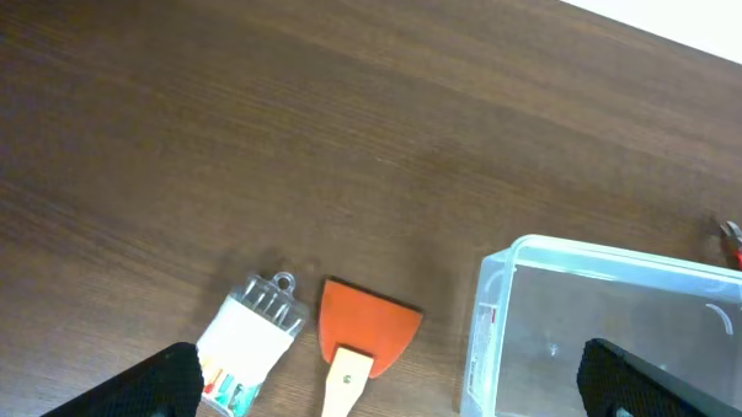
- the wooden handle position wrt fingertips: left by 1.5 inches, down by 8.0 inches and forward by 7.5 inches
